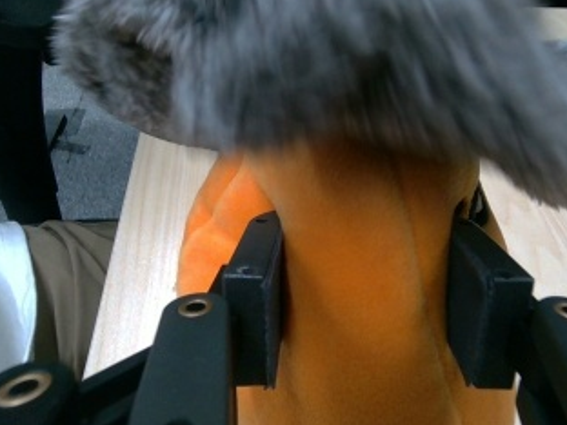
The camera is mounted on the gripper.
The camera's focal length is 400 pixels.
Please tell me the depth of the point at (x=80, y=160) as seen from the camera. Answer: Approximately 127.4 centimeters.
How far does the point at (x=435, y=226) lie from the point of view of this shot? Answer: That's 7.7 centimeters.
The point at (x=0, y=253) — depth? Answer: About 30.5 centimeters from the camera.
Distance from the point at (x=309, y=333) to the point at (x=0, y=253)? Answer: Just about 30.8 centimeters.
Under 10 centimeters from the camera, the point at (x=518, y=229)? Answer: No.
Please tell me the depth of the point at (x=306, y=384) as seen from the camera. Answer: Close to 8.2 centimeters.
